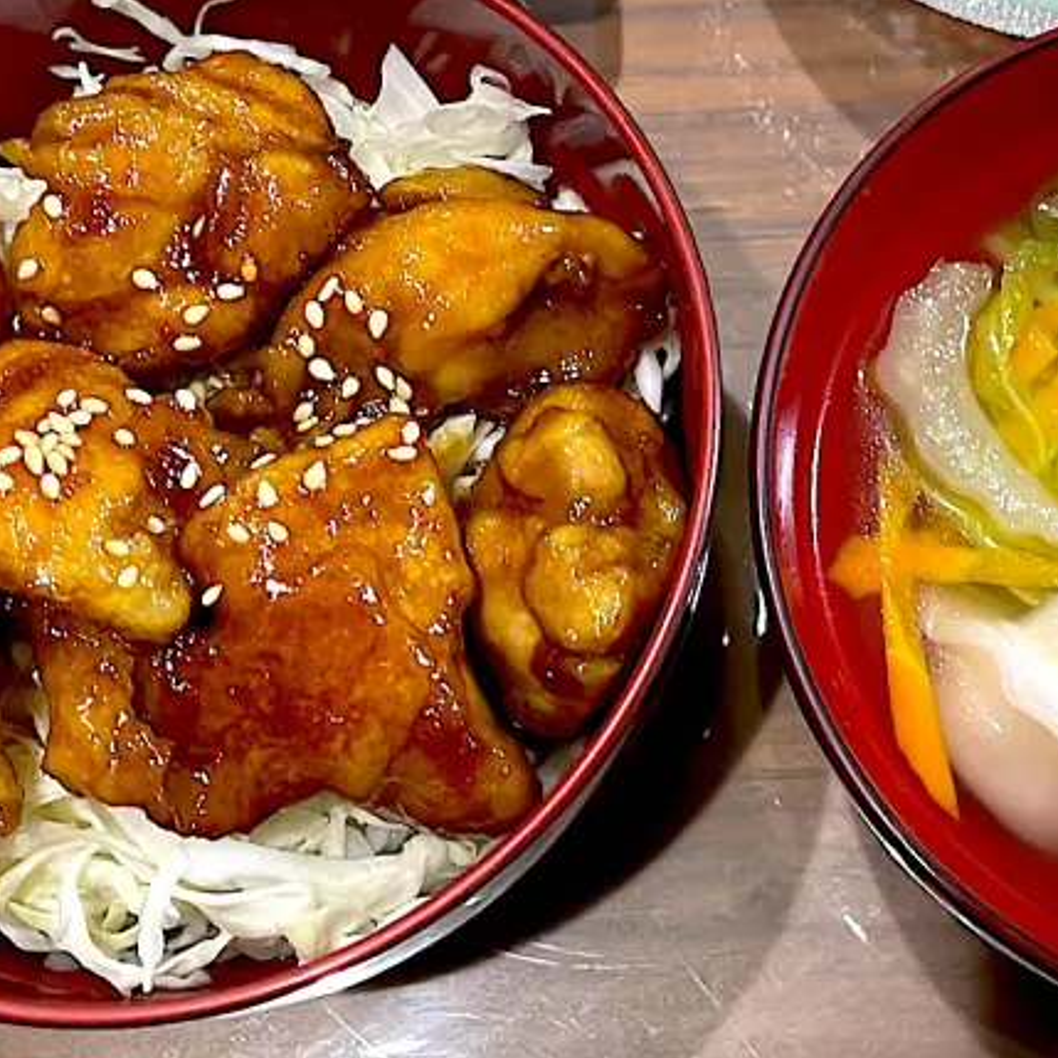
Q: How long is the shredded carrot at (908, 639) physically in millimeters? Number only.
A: 44
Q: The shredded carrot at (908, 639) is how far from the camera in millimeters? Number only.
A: 341
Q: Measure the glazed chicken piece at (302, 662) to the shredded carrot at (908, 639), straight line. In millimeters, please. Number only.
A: 75
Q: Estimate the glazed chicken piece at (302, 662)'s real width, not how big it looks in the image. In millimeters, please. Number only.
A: 53
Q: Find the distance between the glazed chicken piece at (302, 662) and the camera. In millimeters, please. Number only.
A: 319
